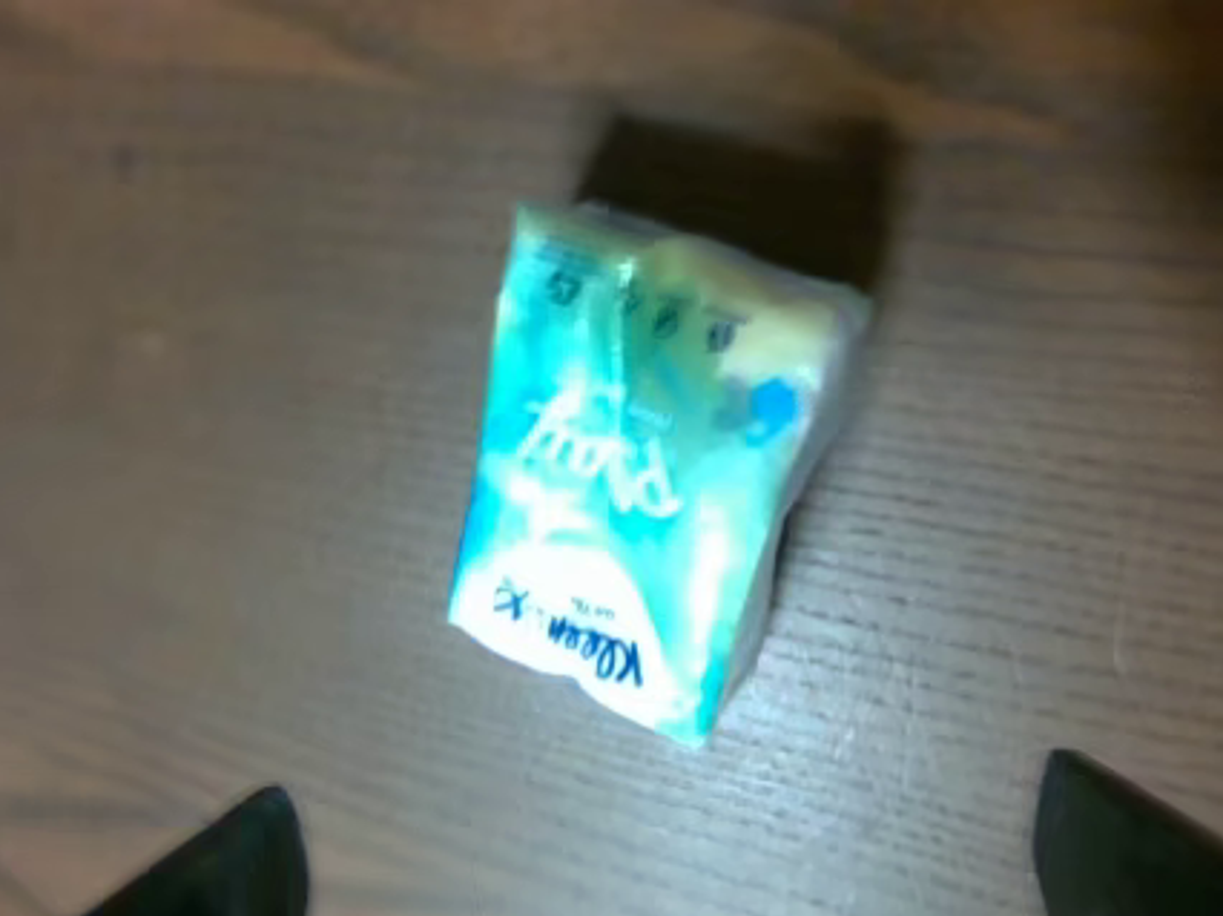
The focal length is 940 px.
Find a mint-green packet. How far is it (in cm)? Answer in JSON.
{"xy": [670, 354], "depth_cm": 12.5}
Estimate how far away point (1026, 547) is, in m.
0.15
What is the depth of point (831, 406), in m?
0.13
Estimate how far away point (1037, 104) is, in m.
0.13
